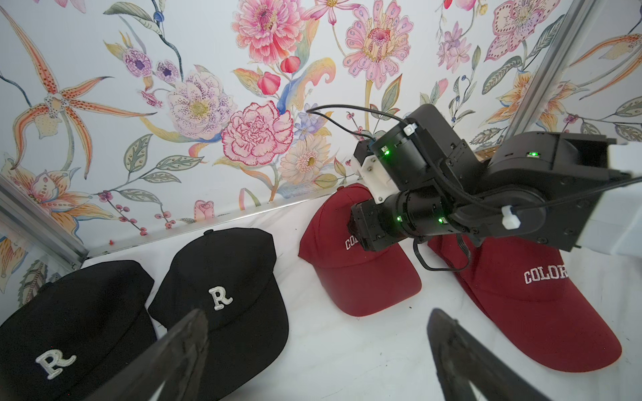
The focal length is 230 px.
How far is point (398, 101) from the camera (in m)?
0.538
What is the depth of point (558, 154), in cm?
16.5
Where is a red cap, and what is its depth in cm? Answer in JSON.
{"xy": [368, 281], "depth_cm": 35.8}
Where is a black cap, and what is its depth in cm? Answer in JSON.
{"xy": [219, 279], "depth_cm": 32.7}
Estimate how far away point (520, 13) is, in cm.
50.1
